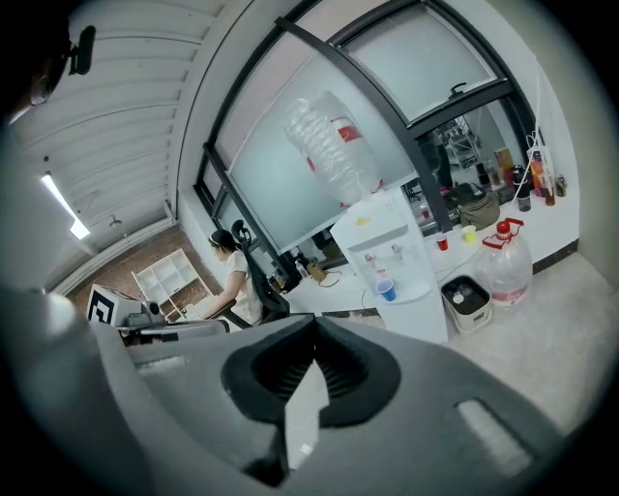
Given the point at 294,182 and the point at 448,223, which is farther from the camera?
the point at 294,182

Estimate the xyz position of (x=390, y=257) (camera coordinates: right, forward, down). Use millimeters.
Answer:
(308, 539, 48)

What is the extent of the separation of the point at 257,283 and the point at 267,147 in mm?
1240

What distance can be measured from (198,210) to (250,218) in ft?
4.180

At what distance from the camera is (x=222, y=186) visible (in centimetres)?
170.0

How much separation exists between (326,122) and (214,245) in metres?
1.145

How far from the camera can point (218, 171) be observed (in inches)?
62.50

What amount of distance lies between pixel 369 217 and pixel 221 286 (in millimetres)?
3381

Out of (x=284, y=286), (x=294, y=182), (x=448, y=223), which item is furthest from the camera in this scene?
(x=284, y=286)

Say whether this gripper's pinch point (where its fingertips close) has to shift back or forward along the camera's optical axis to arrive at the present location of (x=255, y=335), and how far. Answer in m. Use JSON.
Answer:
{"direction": "back", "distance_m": 0.041}

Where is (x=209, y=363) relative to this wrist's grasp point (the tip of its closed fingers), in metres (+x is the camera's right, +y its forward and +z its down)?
(-0.028, -0.071, -0.012)

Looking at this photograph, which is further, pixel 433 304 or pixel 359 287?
pixel 359 287

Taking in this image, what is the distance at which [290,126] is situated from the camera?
0.470 metres

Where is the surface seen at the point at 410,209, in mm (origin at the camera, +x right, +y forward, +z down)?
(308, 403, -111)

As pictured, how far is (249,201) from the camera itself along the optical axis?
5.610ft

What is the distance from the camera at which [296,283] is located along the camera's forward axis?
1.665m

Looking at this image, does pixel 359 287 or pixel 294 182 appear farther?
pixel 294 182

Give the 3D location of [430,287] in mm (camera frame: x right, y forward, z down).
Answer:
(467, 472, 166)

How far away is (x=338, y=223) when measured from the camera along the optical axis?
0.586 metres

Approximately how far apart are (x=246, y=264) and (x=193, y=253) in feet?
8.805

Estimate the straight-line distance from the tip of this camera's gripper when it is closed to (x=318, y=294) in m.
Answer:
1.214

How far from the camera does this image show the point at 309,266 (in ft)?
4.572

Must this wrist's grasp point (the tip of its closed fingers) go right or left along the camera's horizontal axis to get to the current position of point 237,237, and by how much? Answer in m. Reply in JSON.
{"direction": "left", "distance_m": 0.553}

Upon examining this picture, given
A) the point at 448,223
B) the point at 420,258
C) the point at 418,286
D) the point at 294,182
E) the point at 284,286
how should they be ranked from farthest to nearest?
the point at 284,286 → the point at 294,182 → the point at 448,223 → the point at 418,286 → the point at 420,258

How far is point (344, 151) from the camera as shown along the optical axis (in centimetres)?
45.1

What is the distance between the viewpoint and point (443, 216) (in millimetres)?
756

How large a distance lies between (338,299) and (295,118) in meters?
1.213
